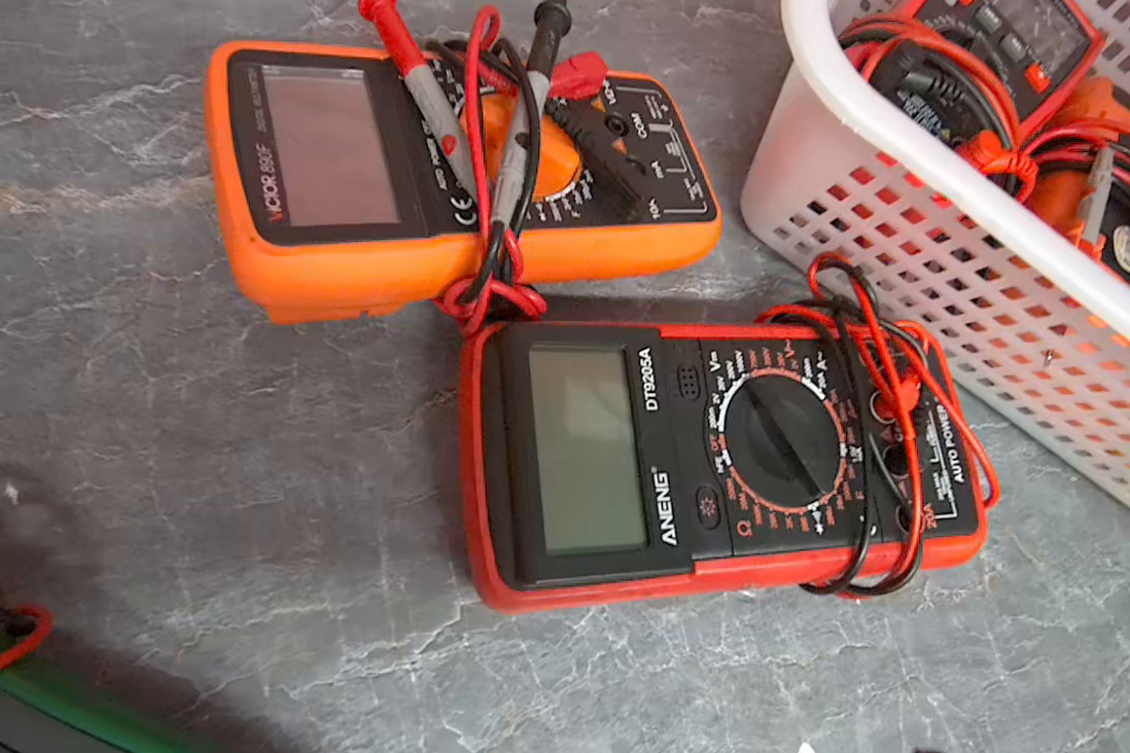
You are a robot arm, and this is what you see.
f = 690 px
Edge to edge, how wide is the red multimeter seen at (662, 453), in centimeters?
8.4
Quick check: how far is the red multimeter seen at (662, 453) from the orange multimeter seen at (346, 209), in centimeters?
11.9
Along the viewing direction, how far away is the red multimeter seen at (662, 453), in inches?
8.9
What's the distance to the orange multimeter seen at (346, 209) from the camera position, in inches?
8.0
